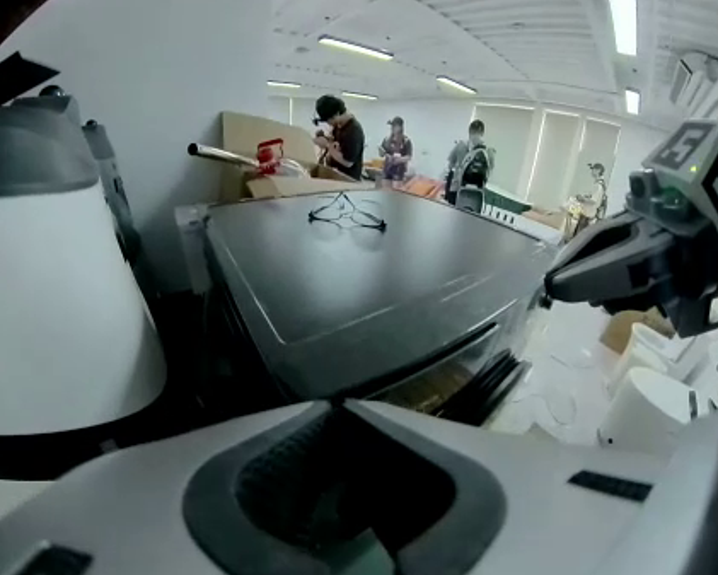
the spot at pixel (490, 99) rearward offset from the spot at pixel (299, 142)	3.3 metres
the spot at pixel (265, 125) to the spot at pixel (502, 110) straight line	5.9 metres
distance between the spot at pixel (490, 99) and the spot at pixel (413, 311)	6.7 metres
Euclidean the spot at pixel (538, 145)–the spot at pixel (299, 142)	5.6 metres
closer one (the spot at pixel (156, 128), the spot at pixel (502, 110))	the spot at pixel (156, 128)
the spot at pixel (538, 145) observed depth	4.4 metres
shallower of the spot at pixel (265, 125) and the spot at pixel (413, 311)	the spot at pixel (413, 311)
